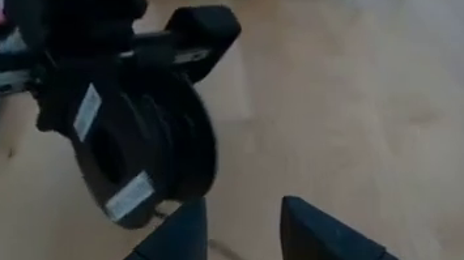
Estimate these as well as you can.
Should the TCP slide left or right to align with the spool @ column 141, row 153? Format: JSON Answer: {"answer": "left"}
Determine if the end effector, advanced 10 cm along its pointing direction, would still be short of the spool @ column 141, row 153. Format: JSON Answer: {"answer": false}
